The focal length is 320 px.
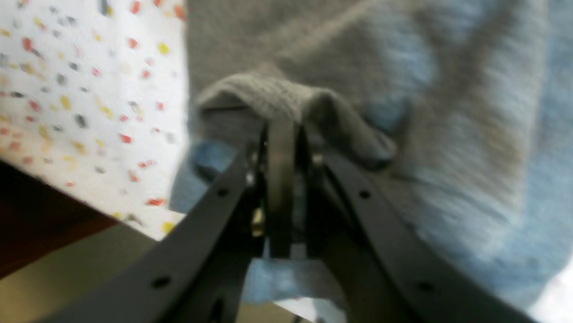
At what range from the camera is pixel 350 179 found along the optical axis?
89 mm

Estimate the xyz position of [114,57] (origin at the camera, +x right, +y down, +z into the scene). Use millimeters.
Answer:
(-138, -84, 259)

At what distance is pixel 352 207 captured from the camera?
0.256 ft

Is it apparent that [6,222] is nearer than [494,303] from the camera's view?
No

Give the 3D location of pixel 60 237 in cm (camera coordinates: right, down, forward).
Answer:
(-56.3, 19.0, 79.1)

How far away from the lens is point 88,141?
30.5 cm

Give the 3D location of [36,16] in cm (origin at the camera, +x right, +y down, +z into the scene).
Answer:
(-21.9, -12.7, 28.2)

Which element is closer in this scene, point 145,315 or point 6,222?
point 145,315

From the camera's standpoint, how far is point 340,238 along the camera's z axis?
0.270 feet

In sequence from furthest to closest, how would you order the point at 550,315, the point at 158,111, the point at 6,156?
1. the point at 6,156
2. the point at 158,111
3. the point at 550,315

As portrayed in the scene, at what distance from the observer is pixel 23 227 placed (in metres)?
0.737

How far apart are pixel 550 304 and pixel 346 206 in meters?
0.177

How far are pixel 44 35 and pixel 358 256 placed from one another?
341 mm

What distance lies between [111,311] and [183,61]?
21.2 centimetres

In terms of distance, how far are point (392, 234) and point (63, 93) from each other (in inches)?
13.21

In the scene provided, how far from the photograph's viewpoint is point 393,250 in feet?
0.211

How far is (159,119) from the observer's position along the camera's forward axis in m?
0.260

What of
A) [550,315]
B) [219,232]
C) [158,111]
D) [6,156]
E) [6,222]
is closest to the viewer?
[219,232]

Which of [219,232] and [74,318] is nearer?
[74,318]

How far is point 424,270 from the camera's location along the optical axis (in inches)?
2.34

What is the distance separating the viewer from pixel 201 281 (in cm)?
6.2

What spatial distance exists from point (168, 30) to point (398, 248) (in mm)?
227

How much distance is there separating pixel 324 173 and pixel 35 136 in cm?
36.7
